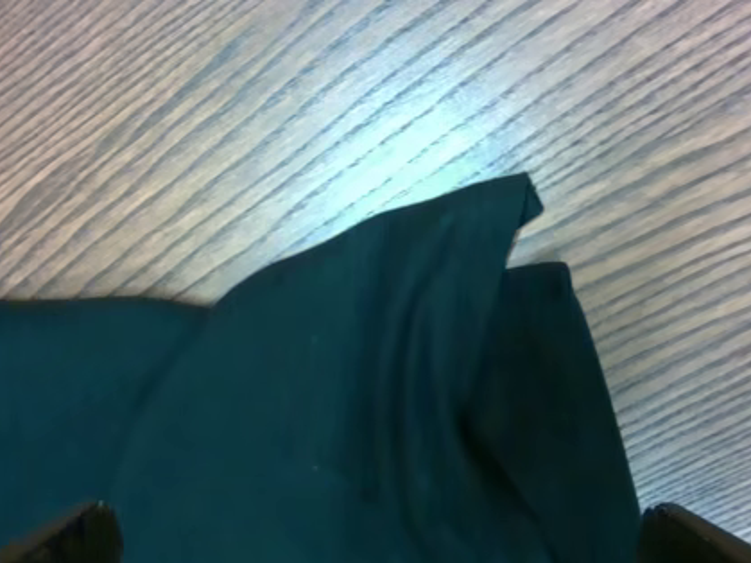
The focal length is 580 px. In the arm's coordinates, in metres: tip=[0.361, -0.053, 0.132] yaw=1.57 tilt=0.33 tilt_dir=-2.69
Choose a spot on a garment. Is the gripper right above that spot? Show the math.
Garment: at (339, 438)
Where the gripper would land: (429, 365)
Offset right in the picture ≈ -0.037 m
Offset up in the picture ≈ -0.033 m
Picture right, in the arm's axes = (cos(yaw), sin(yaw)) = (cos(1.57), sin(1.57)) = (0.001, 1.000)
Picture up, in the arm's axes = (-sin(yaw), cos(yaw)) = (-1.000, 0.001)
Move = offset right × picture right + offset up × picture up = -0.037 × (0.001, 1.000) + (-0.033) × (-1.000, 0.001) = (0.033, -0.037) m
Target = tip + move = (0.361, -0.053) + (0.033, -0.037) = (0.394, -0.090) m
Length of the move = √(0.033² + (-0.037)²) = 0.050 m
Lined up (within 0.02 m)? 0.050 ≥ 0.02, so no
